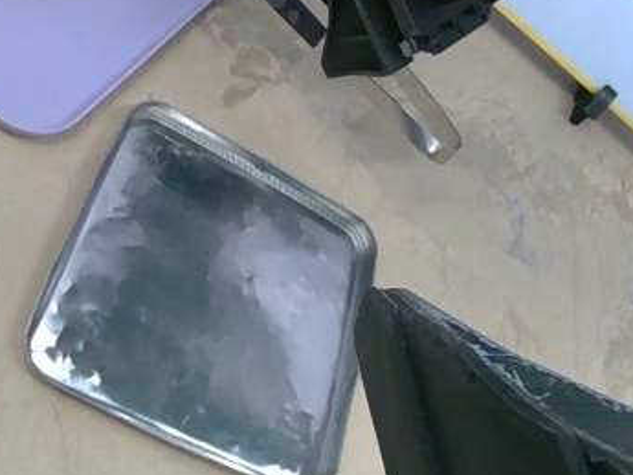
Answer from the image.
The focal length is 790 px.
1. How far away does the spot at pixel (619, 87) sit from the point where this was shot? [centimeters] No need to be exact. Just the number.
71
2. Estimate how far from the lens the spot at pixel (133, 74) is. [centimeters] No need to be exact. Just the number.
49
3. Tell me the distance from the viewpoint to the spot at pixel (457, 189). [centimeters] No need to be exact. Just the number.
61
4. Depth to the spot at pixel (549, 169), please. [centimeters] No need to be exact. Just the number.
68
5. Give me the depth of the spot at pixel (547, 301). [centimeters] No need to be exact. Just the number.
62
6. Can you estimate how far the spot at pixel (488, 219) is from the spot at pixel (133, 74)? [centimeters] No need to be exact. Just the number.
29
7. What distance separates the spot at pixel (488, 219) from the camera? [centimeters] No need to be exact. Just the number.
62
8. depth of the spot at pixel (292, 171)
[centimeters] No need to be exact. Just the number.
53
